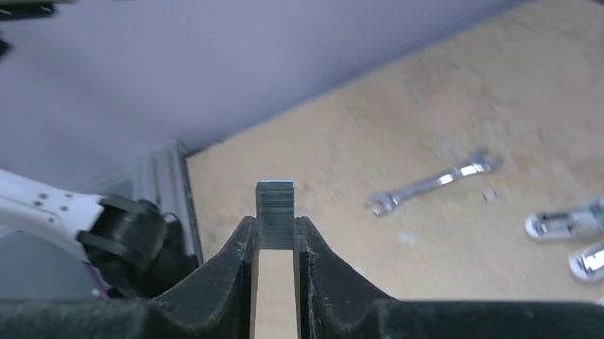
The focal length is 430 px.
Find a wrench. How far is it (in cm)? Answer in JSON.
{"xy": [385, 201], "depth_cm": 54.1}
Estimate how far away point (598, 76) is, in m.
0.564
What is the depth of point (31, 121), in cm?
67.5
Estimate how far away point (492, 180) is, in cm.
51.3
